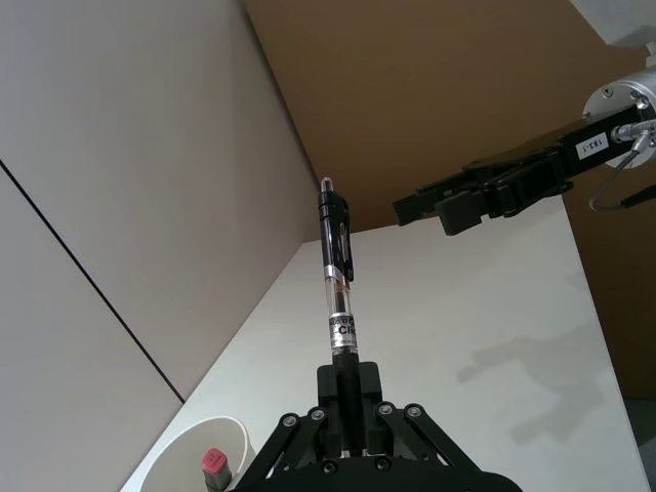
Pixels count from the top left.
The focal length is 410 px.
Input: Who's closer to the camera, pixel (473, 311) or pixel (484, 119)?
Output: pixel (473, 311)
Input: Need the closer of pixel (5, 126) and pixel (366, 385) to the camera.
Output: pixel (366, 385)
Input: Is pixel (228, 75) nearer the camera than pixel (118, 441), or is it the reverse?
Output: pixel (118, 441)
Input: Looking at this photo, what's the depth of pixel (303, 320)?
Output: 598 mm
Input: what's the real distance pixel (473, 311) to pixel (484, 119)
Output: 366 mm
